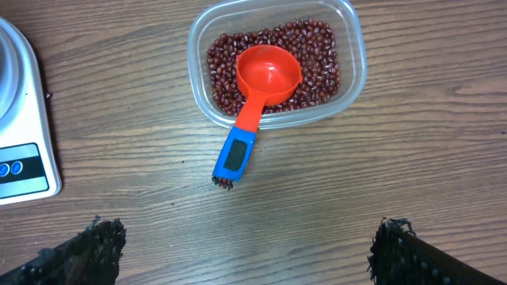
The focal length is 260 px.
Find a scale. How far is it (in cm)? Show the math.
Location: (30, 181)
Edges: (30, 46), (30, 199)
Apparent size = 199 − 46 = 153 px
Real size ≈ 17.2 cm
Depth = focal length × real size / apparent size = 260 × 17.2 / 153 = 29.2 cm
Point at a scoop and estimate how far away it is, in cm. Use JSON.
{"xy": [268, 70], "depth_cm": 27.5}
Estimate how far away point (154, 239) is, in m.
0.303
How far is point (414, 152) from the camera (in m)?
0.307
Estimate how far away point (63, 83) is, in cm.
30.2
